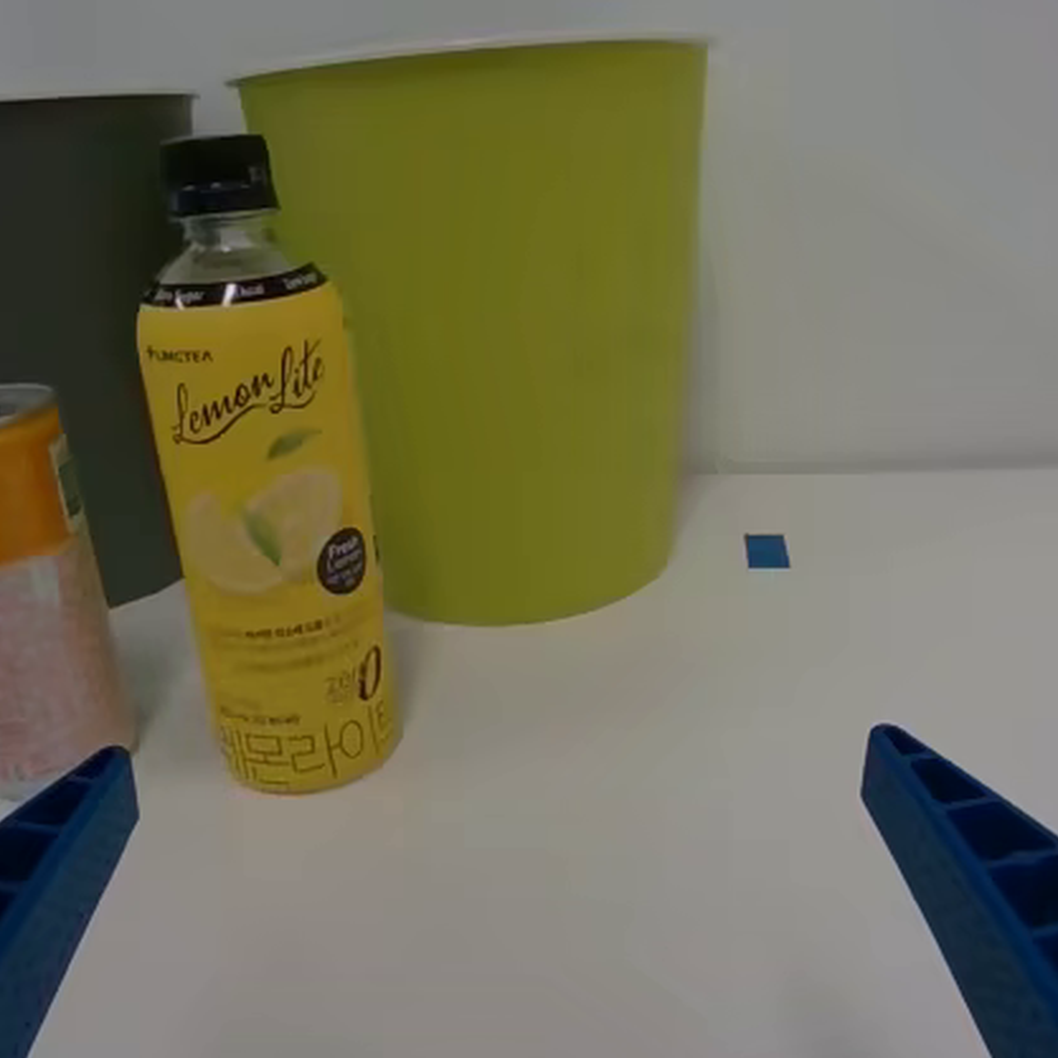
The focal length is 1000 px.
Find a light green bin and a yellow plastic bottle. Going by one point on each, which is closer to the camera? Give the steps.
Light green bin: at (516, 280), depth ~ 36.6 cm
Yellow plastic bottle: at (249, 376), depth ~ 27.9 cm
Compare the depths: 27.9 < 36.6
Closer: yellow plastic bottle
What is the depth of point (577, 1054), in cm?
23.0
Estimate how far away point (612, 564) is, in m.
0.43
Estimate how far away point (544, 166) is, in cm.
34.8
